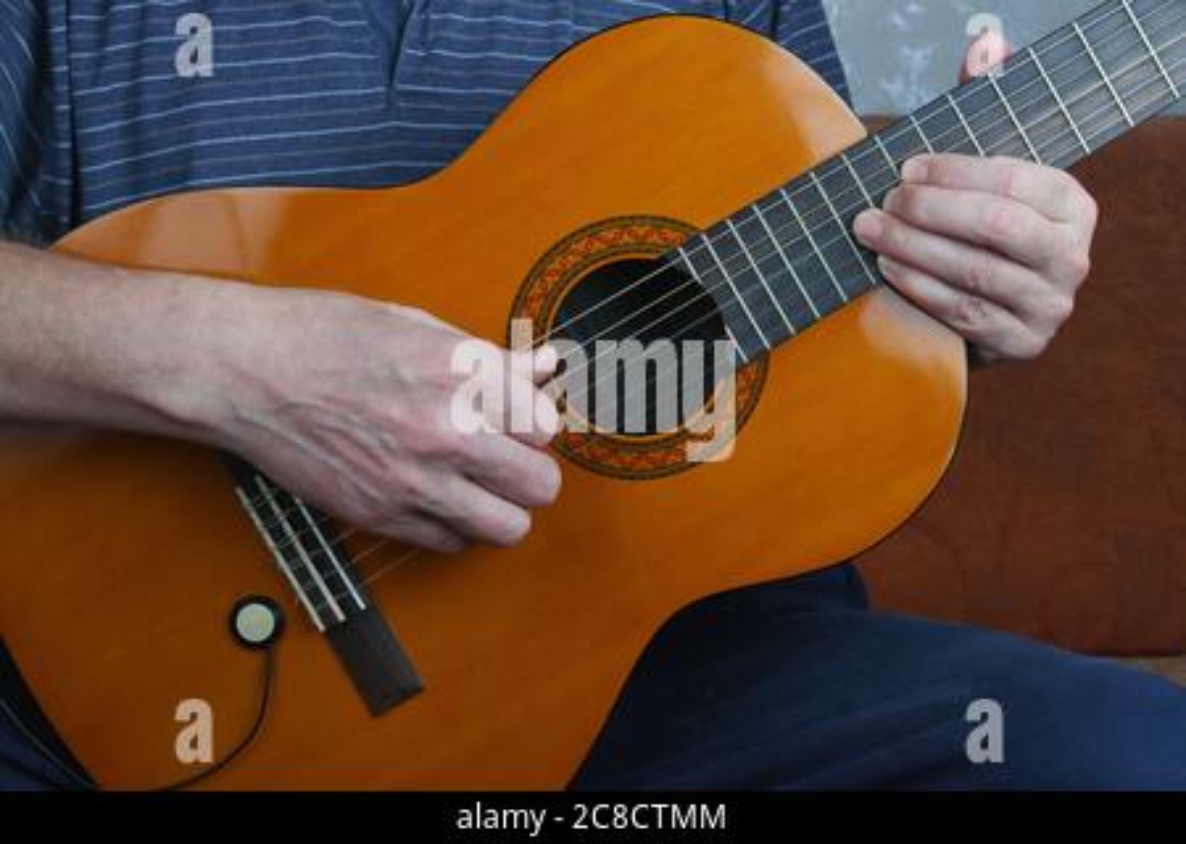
How far should the jaws open to grab the guitar sound hole?
approx. 8.6 centimeters
how far apart the guitar bridge seen at <328, 589> and the guitar sound hole seen at <639, 346>
approx. 19.1 centimeters
